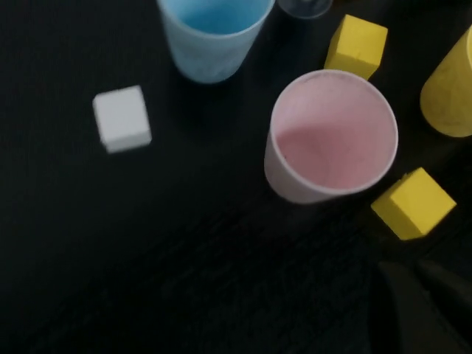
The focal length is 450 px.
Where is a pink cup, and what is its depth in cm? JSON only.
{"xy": [331, 137], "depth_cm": 36.8}
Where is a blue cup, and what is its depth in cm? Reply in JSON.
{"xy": [212, 36], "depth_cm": 29.3}
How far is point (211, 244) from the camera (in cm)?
35.0
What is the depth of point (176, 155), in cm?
37.0
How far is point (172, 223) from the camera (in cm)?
35.3
